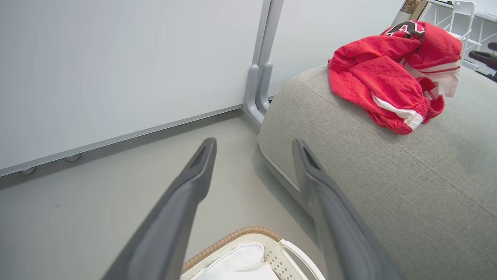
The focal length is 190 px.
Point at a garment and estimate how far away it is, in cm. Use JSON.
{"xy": [394, 69], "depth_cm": 30.6}
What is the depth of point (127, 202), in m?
0.47
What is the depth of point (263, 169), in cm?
62.1
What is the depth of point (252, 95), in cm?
71.6
